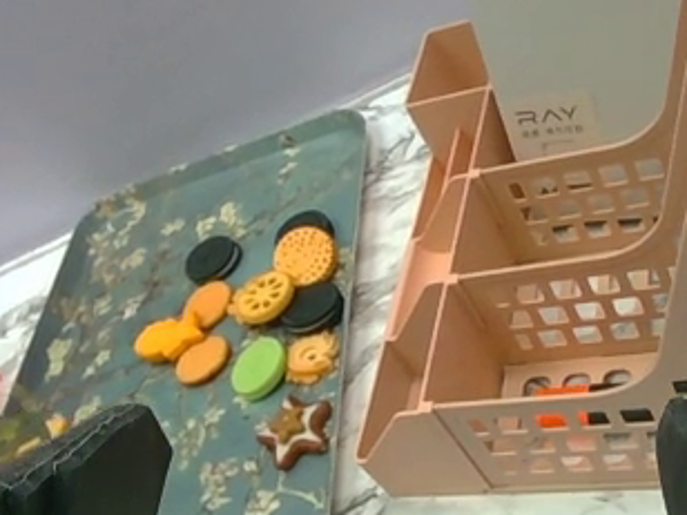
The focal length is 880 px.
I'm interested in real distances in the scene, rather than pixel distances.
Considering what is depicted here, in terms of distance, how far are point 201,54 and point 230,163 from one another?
3.88 inches

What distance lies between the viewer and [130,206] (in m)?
0.853

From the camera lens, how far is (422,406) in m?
0.416

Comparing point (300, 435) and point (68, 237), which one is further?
point (68, 237)

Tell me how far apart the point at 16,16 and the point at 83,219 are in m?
0.196

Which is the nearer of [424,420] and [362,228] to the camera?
[424,420]

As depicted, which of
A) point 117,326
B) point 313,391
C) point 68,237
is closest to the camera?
point 313,391

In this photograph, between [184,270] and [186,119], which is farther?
[186,119]

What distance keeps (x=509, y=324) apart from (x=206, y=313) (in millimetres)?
271

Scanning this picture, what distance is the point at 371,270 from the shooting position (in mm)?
635

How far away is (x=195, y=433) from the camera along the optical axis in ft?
1.984

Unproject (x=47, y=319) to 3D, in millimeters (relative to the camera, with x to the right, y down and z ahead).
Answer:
(-252, 55, 780)

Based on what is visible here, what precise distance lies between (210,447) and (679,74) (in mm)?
374

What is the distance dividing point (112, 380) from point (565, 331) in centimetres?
37.1

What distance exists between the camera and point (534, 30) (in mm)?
490

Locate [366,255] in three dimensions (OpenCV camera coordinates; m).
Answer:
(0.018, -0.001, 0.649)

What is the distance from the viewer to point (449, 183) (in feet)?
1.711

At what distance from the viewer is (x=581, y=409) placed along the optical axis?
0.384m

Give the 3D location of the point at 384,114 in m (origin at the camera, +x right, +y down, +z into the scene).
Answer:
(0.037, -0.122, 0.760)

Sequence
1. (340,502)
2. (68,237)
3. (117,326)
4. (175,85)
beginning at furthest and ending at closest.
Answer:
(68,237)
(175,85)
(117,326)
(340,502)

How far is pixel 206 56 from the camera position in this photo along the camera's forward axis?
2.539ft

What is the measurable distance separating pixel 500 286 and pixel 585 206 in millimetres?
89

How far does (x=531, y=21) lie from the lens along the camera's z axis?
1.597 feet
